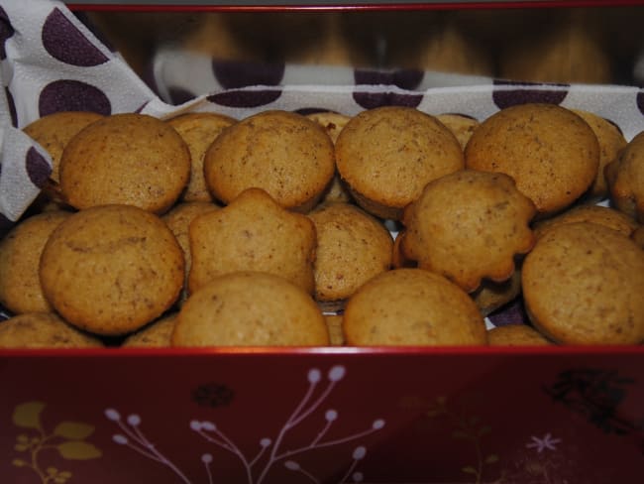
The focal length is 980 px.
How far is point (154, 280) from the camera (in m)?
0.338
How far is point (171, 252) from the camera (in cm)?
34.7
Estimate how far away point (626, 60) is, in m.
0.405
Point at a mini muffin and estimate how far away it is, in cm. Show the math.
Location: (251, 313)
Edge pixels: (179, 313), (322, 315)
Size in the image = √((322 - 179)² + (315 - 313)²) = 143 px
Real size ≈ 4.6 cm
Distance from the camera = focal length × real size / size in the image = 980 × 4.6 / 143 = 31.5 cm
